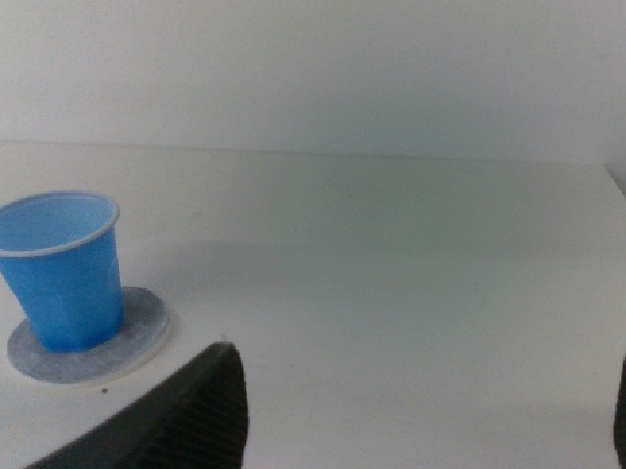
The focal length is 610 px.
How much does the wrist need to advance for the fingertips to be even with the cup seen at (61, 270) in cm?
19.5 cm

left shift needed to align gripper with the cup seen at (61, 270)?
yes

